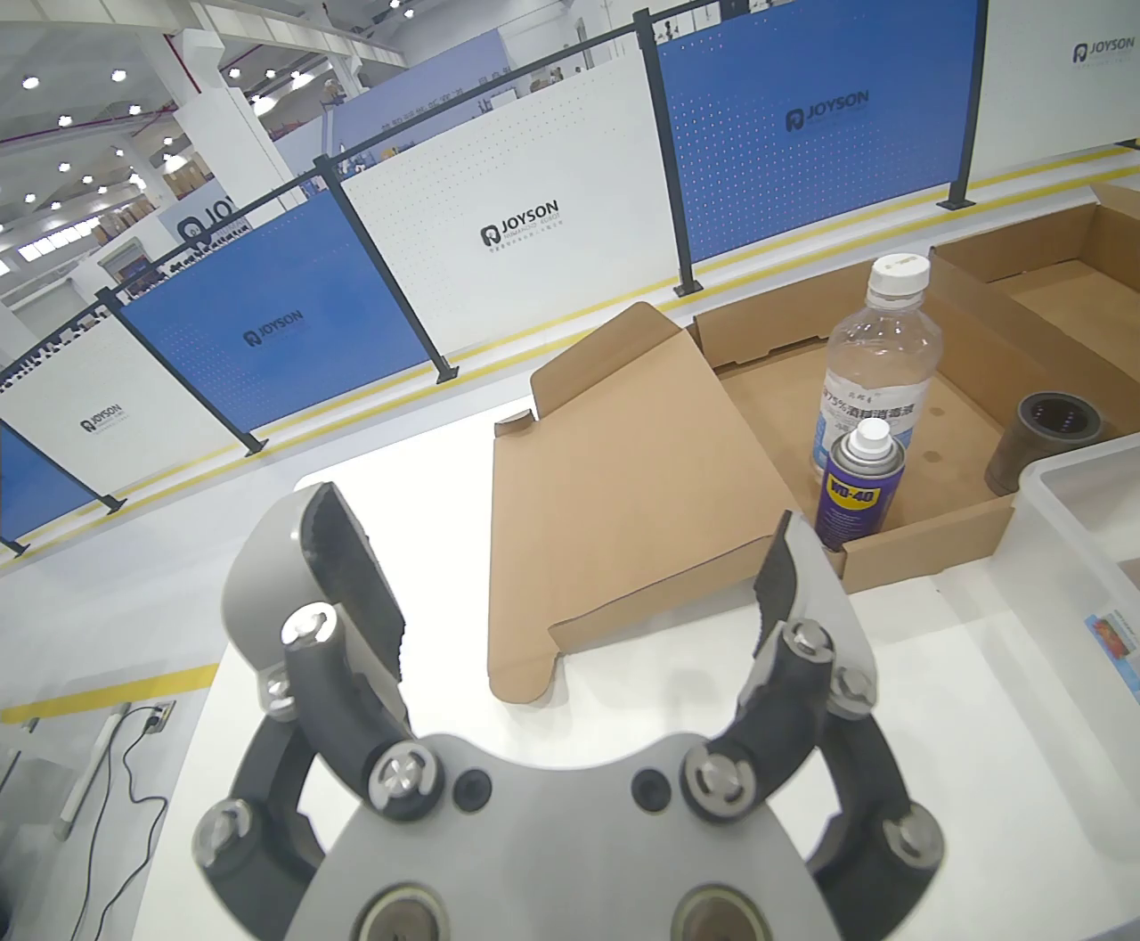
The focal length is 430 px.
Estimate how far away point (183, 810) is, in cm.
35.6
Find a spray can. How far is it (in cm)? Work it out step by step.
Location: (865, 462)
Edge pixels: (824, 472), (892, 496)
Size in pixels = √((892 - 824)² + (496 - 472)²) = 72 px
Physical size ≈ 4.3 cm
Distance = focal length × physical size / size in pixels = 430 × 4.3 / 72 = 25.7 cm
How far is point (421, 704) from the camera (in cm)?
35.5
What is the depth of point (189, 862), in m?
0.323
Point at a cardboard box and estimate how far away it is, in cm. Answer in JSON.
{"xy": [639, 495], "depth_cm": 37.6}
